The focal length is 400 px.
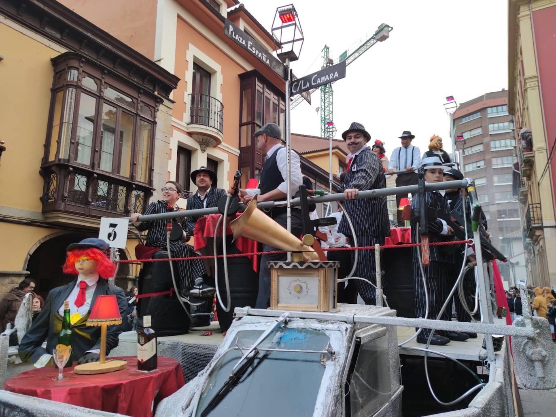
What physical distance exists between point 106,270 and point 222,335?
127 cm

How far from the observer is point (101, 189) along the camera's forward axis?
11.5 metres

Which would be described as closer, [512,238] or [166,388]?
[166,388]

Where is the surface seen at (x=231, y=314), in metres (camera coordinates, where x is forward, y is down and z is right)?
(4.00, 1.05, -0.46)

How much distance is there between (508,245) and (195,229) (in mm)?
64721

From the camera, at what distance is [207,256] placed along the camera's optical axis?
379 centimetres

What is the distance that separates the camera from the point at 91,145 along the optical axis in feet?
37.6

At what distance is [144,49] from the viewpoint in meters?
14.6

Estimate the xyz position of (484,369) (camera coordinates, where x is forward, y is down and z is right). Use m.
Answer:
(3.53, 1.40, 1.80)

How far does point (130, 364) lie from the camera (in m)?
2.91

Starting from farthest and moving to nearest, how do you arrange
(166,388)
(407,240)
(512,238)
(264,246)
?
(512,238), (407,240), (264,246), (166,388)

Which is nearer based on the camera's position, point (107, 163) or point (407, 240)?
point (407, 240)

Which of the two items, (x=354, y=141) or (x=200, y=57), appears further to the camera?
(x=200, y=57)

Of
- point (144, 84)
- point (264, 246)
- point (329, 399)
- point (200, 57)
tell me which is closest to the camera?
point (329, 399)

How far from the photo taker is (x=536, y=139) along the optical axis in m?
23.1

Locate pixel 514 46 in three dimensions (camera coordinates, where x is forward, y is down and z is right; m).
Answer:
(27.81, -11.17, 16.30)

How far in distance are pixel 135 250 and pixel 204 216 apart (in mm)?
1099

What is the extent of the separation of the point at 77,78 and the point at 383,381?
37.4ft

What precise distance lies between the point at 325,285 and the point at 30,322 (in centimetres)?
267

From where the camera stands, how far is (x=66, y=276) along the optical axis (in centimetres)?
1337

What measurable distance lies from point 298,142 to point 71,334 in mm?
28313

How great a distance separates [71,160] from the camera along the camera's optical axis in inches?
416

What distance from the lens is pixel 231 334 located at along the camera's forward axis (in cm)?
238
